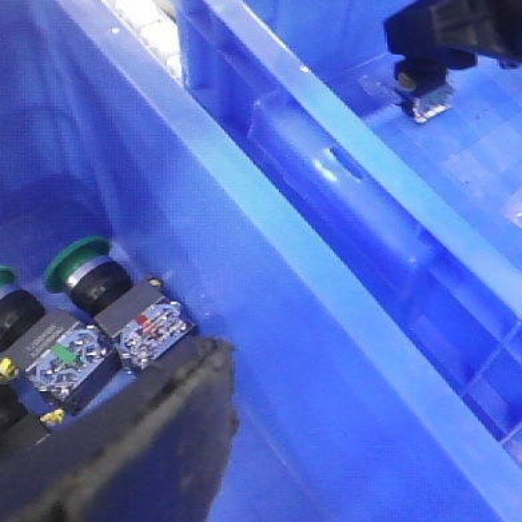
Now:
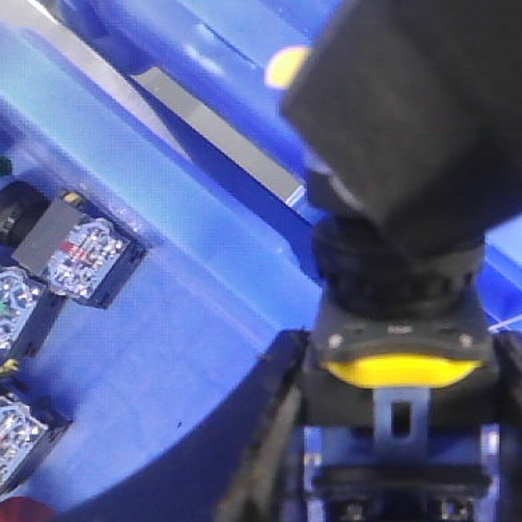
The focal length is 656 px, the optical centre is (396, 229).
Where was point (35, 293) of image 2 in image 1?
[103, 352]
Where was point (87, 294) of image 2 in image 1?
[146, 362]
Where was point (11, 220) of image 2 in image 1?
[102, 289]
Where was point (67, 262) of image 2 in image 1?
[138, 331]
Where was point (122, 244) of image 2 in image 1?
[186, 327]
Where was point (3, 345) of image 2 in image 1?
[63, 390]
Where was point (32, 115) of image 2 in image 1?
[214, 171]
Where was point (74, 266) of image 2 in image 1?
[143, 336]
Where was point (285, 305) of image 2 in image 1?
[368, 329]
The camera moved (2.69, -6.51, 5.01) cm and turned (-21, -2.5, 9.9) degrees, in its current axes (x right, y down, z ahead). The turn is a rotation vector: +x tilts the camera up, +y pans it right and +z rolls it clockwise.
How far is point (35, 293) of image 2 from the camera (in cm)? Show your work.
Same point in image 1: (103, 352)
Lens distortion: small
Corrected for the turn = (103, 352) rotated by (21, 2.5, -9.9) degrees = (145, 155)
Shift in y = 155 - 293 = -138 px
Pixels from centre = 155 - 229 = -74 px
Depth = (focal length * move down - pixels from centre * move ahead) / shift = (656 * (-6.51) - (-74) * 5.01) / (-138) = (-4270.56 - (-370.74)) / (-138) = -3899.82 / (-138) = 28.3 cm
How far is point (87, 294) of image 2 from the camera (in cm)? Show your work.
Same point in image 1: (146, 362)
Lens distortion: small
Corrected for the turn = (146, 362) rotated by (21, 2.5, -9.9) degrees = (187, 157)
Shift in y = 157 - 294 = -137 px
Pixels from centre = 157 - 229 = -72 px
Depth = (focal length * move down - pixels from centre * move ahead) / shift = (656 * (-6.51) - (-72) * 5.01) / (-137) = (-4270.56 - (-360.72)) / (-137) = -3909.84 / (-137) = 28.5 cm
